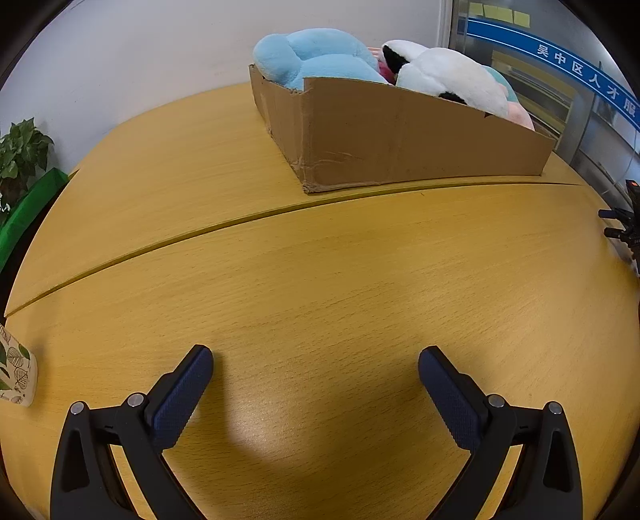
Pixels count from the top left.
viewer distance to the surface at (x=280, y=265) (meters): 0.155
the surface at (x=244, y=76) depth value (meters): 0.627
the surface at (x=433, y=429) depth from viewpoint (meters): 0.094
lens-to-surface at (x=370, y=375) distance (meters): 0.114
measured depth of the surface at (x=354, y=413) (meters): 0.103
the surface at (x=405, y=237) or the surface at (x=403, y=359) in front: surface at (x=403, y=359)
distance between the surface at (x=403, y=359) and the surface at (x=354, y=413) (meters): 0.038
